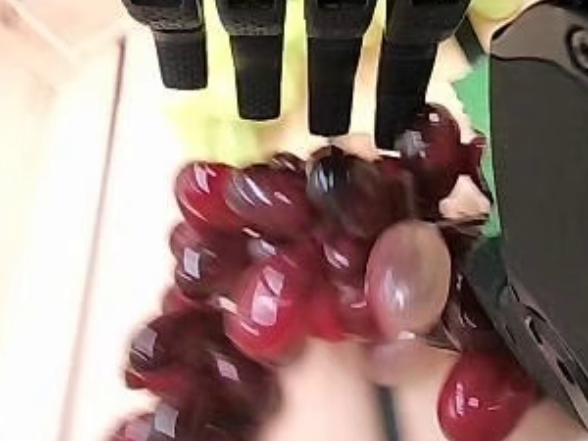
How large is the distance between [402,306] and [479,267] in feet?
0.085

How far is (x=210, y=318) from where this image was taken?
19.4 centimetres

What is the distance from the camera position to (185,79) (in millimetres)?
137

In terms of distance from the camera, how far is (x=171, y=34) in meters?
0.122

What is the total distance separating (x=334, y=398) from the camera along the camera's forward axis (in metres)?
0.198

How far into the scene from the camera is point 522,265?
11.1cm

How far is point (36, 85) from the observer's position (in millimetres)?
354

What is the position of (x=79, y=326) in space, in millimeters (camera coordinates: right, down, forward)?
(-95, 47, 269)

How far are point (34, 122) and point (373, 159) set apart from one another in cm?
24.7

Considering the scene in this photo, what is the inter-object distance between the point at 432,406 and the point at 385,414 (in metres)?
0.015

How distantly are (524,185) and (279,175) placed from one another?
0.086m

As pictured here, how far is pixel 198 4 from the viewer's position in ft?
0.377

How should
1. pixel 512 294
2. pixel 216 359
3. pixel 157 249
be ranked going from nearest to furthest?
pixel 512 294, pixel 216 359, pixel 157 249

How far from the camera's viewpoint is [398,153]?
0.170 metres

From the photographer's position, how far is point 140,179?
29.4 cm

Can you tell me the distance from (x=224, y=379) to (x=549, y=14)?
0.505 feet

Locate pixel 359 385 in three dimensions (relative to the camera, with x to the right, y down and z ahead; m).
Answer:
(0.021, 0.052, 0.196)

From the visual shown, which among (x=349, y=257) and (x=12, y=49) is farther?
(x=12, y=49)

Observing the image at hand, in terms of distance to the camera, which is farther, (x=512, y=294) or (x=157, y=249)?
(x=157, y=249)

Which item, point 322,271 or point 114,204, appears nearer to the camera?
point 322,271

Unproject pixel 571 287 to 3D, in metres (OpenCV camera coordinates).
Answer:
(0.047, 0.011, 0.102)

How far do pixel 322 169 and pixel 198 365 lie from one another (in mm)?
77

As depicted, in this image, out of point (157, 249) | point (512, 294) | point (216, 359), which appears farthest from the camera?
point (157, 249)
